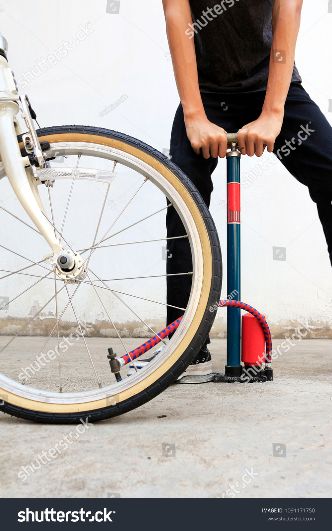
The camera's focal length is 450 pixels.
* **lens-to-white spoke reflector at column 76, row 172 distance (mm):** 796
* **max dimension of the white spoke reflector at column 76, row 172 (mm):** 141
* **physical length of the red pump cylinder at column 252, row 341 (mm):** 120
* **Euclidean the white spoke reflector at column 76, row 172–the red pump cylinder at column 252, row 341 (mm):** 551
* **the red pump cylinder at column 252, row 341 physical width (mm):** 53
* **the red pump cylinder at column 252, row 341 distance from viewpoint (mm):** 1039
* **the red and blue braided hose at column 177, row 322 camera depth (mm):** 933
